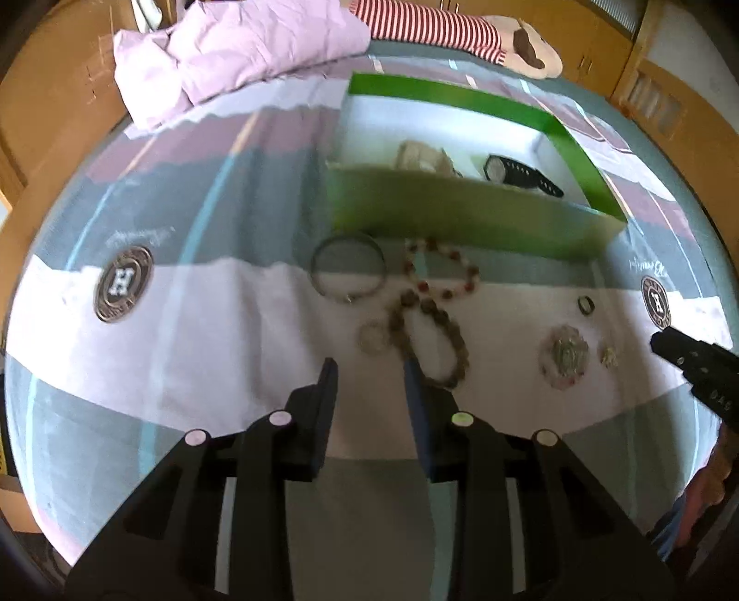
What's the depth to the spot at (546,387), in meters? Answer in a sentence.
The distance between the lens and the spot at (546,387) is 0.180 meters.
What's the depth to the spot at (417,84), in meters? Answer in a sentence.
The distance between the lens and the spot at (417,84) is 0.271 meters.
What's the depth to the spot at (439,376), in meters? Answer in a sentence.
The distance between the lens and the spot at (439,376) is 0.182 meters.
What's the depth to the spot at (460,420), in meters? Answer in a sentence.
The distance between the lens and the spot at (460,420) is 0.075 meters.
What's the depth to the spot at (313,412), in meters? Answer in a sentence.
The distance between the lens and the spot at (313,412) is 0.079 meters.
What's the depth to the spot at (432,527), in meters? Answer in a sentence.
The distance between the lens and the spot at (432,527) is 0.131 meters.
